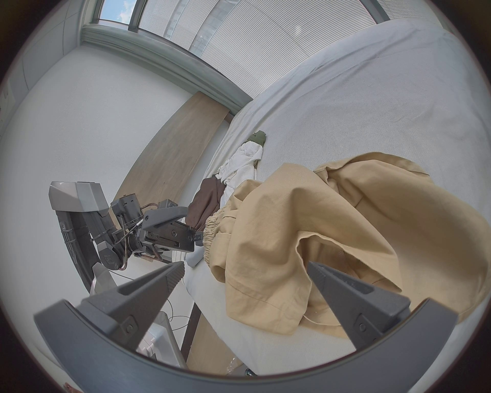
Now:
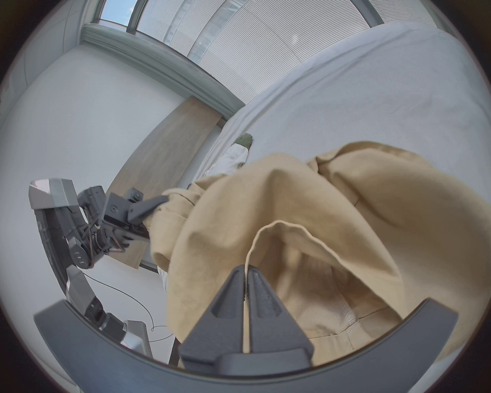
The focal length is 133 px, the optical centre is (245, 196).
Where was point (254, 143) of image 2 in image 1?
[268, 140]
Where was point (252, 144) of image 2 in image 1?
[265, 142]
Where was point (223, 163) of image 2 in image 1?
[239, 160]
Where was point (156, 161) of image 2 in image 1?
[167, 157]
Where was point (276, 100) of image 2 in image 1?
[286, 98]
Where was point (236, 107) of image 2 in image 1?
[243, 101]
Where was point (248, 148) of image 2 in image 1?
[262, 145]
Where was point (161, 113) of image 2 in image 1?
[169, 109]
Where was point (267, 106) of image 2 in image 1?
[277, 103]
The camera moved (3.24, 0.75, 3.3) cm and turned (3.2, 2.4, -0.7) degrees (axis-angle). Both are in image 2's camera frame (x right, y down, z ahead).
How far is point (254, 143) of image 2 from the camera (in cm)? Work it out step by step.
Same point in image 1: (268, 140)
Lens distortion: small
Without the rotation = (268, 140) rotated by (-3.2, -2.4, 0.7) degrees = (262, 149)
Shift in x = 262 - 254 = 8 px, too small to triangulate
Depth ≈ 41.7 cm
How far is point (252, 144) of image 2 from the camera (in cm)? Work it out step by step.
Same point in image 1: (265, 142)
Lens distortion: small
Without the rotation = (265, 142) rotated by (-3.2, -2.4, 0.7) degrees = (260, 151)
Shift in x = 260 - 252 = 8 px, too small to triangulate
Depth ≈ 43.0 cm
